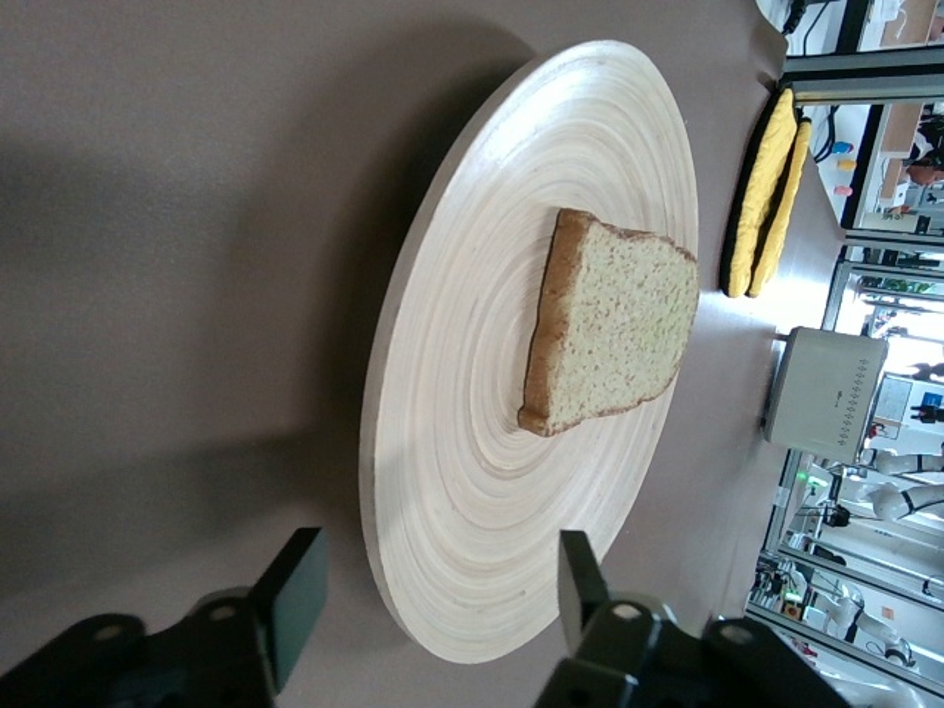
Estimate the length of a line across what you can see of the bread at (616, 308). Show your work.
True size ~ 10.6 cm
Edges: (592, 416), (633, 232)
Size in the image = sqrt((633 - 592)**2 + (416 - 232)**2) = 189 px
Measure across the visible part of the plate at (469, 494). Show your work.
True size ~ 26.8 cm
Edges: (464, 661), (588, 42)
Size in the image = sqrt((588 - 464)**2 + (661 - 42)**2) = 631 px
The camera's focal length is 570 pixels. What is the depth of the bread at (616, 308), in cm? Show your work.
Depth = focal length * true size / size in the image = 570 * 10.6 / 189 = 32.0 cm
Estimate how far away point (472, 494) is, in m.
0.279
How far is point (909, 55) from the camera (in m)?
0.593
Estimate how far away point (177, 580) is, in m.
0.179
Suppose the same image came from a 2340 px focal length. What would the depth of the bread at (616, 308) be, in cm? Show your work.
Depth = focal length * true size / size in the image = 2340 * 10.6 / 189 = 131.2 cm
